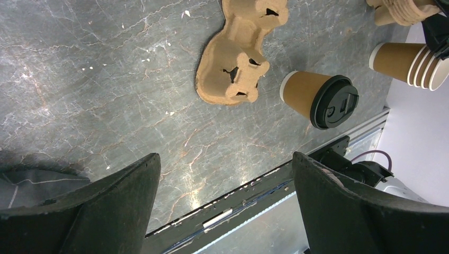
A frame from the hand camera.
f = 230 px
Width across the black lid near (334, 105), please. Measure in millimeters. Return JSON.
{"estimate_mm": 84}
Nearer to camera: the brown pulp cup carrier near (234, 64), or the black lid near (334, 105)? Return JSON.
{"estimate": "brown pulp cup carrier"}
